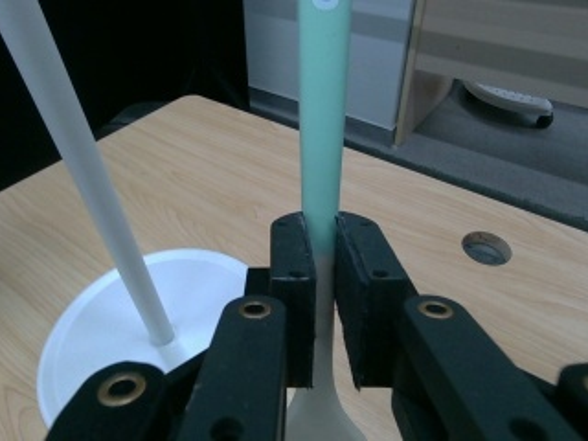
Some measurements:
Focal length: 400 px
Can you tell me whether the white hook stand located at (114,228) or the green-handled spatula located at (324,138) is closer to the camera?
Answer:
Going with the green-handled spatula.
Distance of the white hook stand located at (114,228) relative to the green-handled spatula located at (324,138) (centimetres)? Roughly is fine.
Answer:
That's roughly 20 centimetres.
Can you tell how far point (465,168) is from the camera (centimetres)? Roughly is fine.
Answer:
It's roughly 157 centimetres from the lens.
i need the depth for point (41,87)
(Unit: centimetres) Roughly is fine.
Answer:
About 18 centimetres from the camera.
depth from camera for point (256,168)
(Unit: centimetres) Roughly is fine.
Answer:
Somewhere near 54 centimetres.
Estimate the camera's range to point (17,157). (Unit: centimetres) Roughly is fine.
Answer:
That's 143 centimetres.
